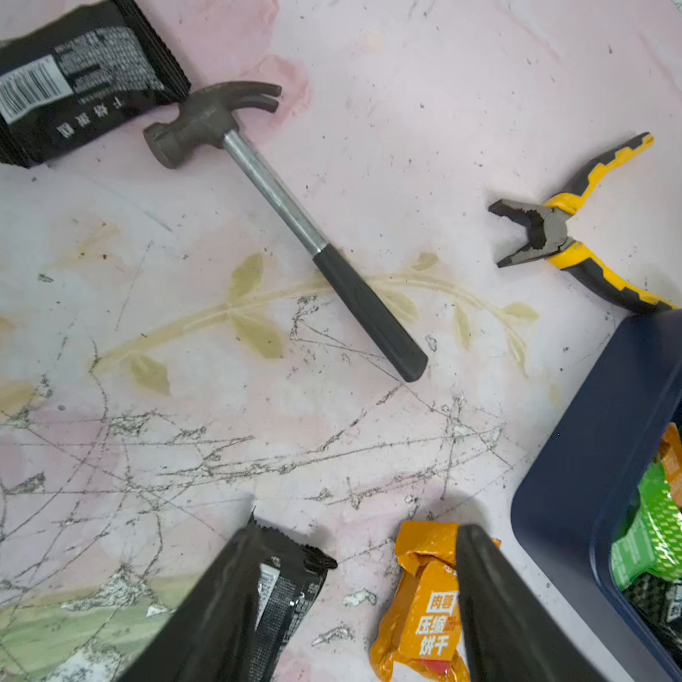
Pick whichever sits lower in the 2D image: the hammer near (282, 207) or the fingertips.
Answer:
the fingertips
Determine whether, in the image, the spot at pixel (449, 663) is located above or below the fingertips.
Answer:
below
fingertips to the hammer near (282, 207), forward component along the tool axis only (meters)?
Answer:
0.129m
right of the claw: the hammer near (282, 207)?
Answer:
no
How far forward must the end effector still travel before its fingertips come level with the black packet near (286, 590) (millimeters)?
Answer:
35mm
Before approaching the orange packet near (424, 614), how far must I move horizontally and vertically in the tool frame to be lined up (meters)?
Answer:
0.031m right; 0.106m down
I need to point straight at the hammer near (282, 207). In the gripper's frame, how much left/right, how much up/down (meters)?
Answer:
0.037m left; 0.055m up
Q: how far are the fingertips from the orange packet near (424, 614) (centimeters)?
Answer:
11.9cm
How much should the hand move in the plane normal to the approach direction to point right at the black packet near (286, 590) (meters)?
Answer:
0.030m left; 0.075m down
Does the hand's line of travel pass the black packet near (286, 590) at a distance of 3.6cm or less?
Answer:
no
